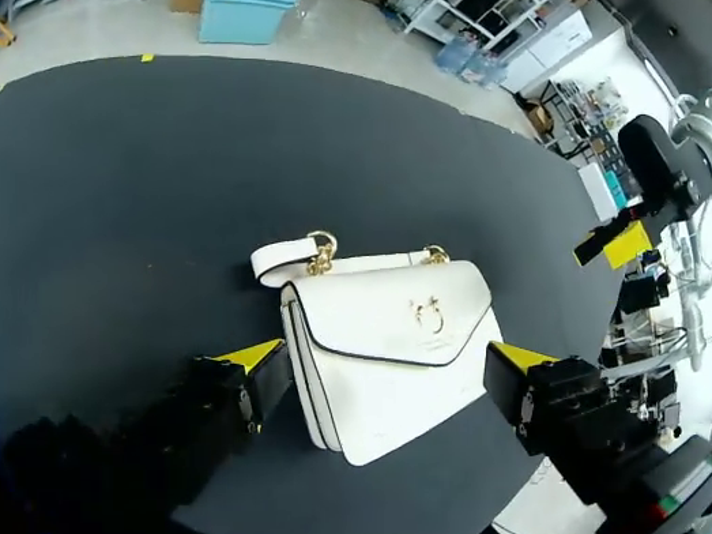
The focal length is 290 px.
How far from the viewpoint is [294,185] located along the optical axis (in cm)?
26.9

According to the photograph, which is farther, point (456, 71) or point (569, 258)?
point (456, 71)

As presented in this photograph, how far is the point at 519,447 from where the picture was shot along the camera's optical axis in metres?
0.310

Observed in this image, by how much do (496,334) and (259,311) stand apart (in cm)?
22.8

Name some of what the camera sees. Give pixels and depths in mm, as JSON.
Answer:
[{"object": "bag", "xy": [388, 358], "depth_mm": 197}]

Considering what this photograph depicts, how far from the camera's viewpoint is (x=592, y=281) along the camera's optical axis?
0.671 meters

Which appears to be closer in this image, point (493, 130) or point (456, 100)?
point (493, 130)

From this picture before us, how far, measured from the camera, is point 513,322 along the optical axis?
1.243ft

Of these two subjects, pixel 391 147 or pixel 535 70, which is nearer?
pixel 391 147

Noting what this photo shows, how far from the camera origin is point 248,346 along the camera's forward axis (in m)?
0.206

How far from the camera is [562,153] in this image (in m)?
3.910

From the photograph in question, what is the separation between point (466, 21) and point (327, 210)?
147.05 inches

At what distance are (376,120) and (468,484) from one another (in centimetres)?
49.2

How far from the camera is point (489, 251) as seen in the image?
1.302 ft

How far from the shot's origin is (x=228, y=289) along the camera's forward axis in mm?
211

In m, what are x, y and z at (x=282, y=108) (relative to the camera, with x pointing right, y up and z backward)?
(-0.089, 0.181, -0.290)

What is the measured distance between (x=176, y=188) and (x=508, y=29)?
4.270 meters

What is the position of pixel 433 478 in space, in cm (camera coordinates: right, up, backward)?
(7.5, -22.8, -23.8)
